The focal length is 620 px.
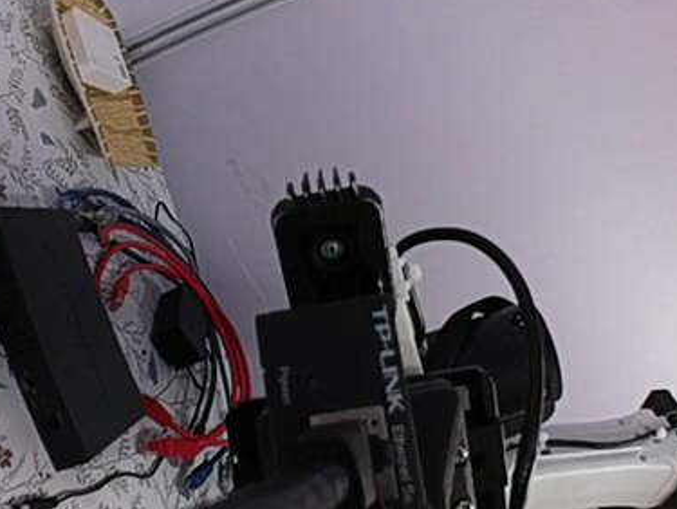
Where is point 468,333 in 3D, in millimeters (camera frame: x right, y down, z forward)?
(66, 40, 307)

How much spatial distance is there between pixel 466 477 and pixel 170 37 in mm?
781

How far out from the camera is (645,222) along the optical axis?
2.480ft

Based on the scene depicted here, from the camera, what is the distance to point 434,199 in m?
0.782

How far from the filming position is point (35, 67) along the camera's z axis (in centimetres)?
48.1

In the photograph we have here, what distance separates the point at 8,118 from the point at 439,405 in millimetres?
388

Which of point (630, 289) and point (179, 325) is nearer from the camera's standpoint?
point (179, 325)

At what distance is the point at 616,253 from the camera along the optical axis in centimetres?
75.8

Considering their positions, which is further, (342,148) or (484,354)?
(342,148)

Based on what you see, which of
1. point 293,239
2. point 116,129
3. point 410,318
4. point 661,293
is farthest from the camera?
point 661,293

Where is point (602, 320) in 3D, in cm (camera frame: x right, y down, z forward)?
(34.4, 9.0, 75.5)

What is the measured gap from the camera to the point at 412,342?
23.7 cm

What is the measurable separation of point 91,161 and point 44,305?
0.238m

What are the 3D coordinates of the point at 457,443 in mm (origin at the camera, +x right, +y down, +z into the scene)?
(37, 60, 186)

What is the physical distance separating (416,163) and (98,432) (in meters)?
0.551

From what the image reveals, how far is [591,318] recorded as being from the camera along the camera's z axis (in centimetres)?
75.7

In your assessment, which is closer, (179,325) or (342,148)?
(179,325)

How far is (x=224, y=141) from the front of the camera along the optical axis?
810mm

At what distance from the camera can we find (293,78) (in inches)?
31.72

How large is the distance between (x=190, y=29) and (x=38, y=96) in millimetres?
385

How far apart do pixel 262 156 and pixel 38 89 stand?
0.364 meters

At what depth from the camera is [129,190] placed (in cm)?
61.1

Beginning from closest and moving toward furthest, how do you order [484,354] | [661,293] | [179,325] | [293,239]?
[293,239] < [484,354] < [179,325] < [661,293]
